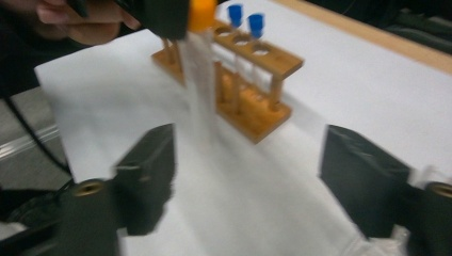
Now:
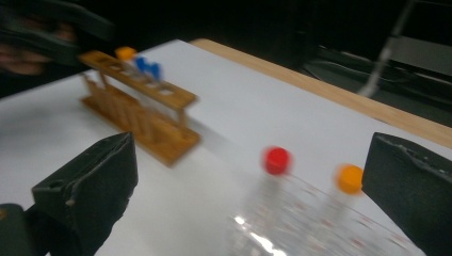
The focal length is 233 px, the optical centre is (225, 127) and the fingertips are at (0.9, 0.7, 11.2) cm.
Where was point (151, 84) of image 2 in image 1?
[245, 43]
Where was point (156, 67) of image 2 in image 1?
[258, 20]
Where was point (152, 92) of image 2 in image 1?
[247, 52]
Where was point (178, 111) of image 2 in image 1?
[275, 77]
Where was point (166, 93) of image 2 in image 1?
[264, 54]
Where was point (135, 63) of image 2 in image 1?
[227, 14]
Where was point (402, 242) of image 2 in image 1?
out of view
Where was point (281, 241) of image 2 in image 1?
out of view
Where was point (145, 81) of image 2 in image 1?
[237, 38]
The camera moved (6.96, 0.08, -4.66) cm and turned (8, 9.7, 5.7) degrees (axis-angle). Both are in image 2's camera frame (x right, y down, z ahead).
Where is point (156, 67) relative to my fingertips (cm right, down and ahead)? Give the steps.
In image 1: (258, 20)
Lens distortion: small
Corrected for the turn = (258, 20) rotated by (-8, -9.7, -5.7) degrees = (209, 57)
Shift in x = 209 − 156 = 53 px
Pixels from centre = 209 − 225 = -16 px
Depth = (focal length × move right − pixels from centre × move ahead) ÷ shift = (233 × 6.96 − (-16) × (-4.66)) ÷ 53 = (1621.68 − 74.56) ÷ 53 = 1547.12 ÷ 53 = 29.2 cm
Right of the camera ≈ -8.8 cm
Down from the camera ≈ -7.6 cm
Offset = (right, down, depth) − fingertips = (-8.8, -7.6, 29.2) − (0.9, 0.7, 11.2) = (-9.7, -8.3, 18.0) cm
Between the fingers? no
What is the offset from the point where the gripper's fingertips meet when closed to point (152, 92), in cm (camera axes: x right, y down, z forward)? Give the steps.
In image 1: (247, 52)
Lens distortion: small
Corrected for the turn = (247, 52) rotated by (-8, -9.7, -5.7) degrees = (202, 87)
Shift in x = 202 − 152 = 50 px
Pixels from centre = 202 − 225 = -23 px
Depth = (focal length × move right − pixels from centre × move ahead) ÷ shift = (233 × 6.96 − (-23) × (-4.66)) ÷ 50 = (1621.68 − 107.18) ÷ 50 = 1514.5 ÷ 50 = 30.3 cm
Right of the camera = (x − centre x) × depth ÷ focal length = (152 − 225) × 30.3 ÷ 233 = -9.5 cm
Down from the camera = (y − centre y) × depth ÷ focal length = (92 − 127) × 30.3 ÷ 233 = -4.6 cm
Offset = (right, down, depth) − fingertips = (-9.5, -4.6, 30.3) − (0.9, 0.7, 11.2) = (-10.4, -5.3, 19.1) cm
Between the fingers? no
